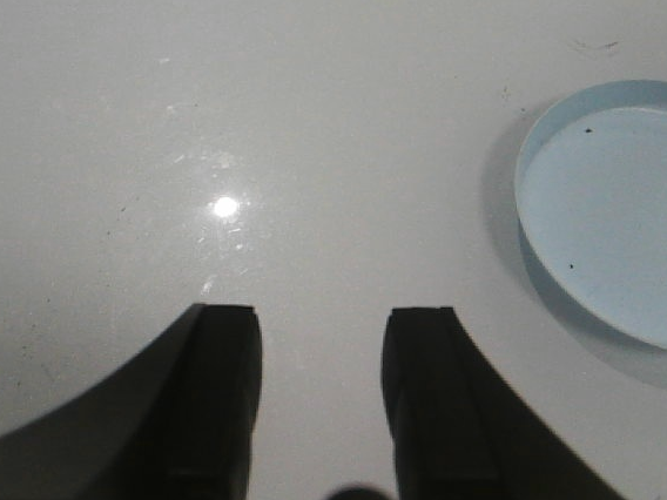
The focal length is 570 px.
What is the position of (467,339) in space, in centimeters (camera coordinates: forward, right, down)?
(10.5, 2.4, 1.6)

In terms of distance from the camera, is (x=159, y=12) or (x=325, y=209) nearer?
(x=325, y=209)

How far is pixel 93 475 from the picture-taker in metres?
0.064

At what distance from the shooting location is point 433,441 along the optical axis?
81 mm

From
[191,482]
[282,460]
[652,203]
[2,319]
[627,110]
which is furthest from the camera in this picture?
[627,110]

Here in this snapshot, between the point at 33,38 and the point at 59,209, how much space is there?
0.155 meters

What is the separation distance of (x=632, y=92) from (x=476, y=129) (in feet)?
0.352

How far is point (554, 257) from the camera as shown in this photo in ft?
1.165

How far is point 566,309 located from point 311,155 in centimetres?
18.5

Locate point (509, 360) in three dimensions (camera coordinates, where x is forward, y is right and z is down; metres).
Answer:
(0.332, 0.099, 0.062)

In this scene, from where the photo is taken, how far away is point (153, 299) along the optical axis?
1.136 feet

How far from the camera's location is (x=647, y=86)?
0.388 metres

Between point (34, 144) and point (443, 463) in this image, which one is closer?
point (443, 463)

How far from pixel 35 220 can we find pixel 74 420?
334 millimetres

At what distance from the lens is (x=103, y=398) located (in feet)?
0.269

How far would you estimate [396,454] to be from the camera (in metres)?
0.100

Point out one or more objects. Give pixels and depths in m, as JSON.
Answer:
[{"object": "plate", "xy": [622, 209], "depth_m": 0.367}]

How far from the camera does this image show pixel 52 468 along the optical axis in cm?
6.5
